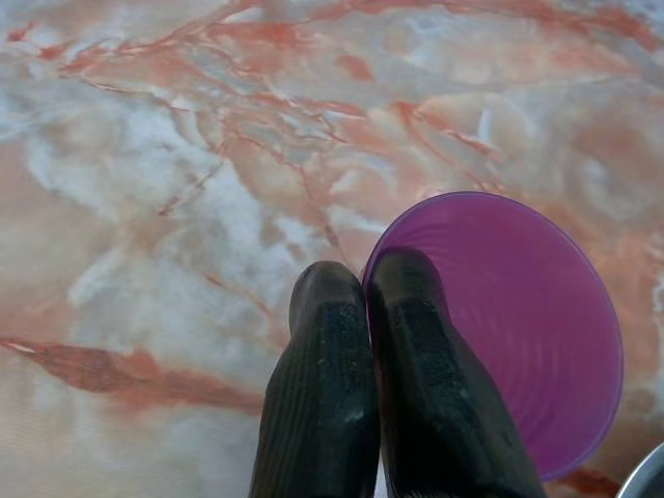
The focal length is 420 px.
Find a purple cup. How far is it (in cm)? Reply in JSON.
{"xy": [529, 303], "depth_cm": 12.9}
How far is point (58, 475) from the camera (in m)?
0.152
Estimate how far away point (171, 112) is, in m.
0.236
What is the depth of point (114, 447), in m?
0.158
